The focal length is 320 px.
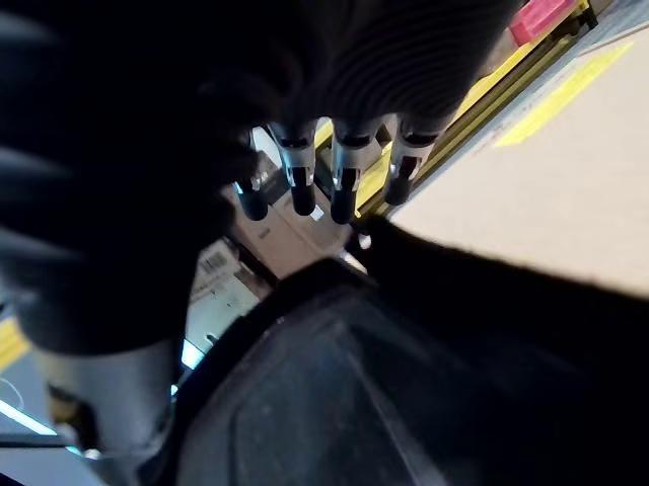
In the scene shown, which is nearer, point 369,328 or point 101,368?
point 101,368

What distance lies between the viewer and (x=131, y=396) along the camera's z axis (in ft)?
0.287

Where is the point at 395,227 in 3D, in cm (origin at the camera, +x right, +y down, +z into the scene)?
(4.1, -1.5, 15.2)

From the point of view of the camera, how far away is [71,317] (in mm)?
66

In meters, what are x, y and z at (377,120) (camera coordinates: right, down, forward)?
(0.022, -0.043, 0.101)

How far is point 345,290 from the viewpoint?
13.3 centimetres

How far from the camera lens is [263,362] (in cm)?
13.3

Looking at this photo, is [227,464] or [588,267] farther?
[227,464]

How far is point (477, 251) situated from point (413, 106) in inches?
2.72

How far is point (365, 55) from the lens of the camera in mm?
69

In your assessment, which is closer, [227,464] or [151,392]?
[151,392]

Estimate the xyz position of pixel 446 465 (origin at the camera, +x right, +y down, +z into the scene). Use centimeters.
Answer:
(3.7, 5.5, 8.6)

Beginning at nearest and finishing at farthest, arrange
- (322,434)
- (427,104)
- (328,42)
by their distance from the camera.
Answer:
1. (328,42)
2. (427,104)
3. (322,434)

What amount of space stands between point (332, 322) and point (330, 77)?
8.6cm

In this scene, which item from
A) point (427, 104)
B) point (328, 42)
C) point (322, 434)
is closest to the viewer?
point (328, 42)

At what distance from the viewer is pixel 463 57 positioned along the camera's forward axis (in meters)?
0.074

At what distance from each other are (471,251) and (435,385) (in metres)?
0.059

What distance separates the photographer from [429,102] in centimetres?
8.6

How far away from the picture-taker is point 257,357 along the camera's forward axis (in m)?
0.133

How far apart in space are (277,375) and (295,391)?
0.42 inches

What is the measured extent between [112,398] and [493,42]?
12.9 centimetres

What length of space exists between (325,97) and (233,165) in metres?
0.031

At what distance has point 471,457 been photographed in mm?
83
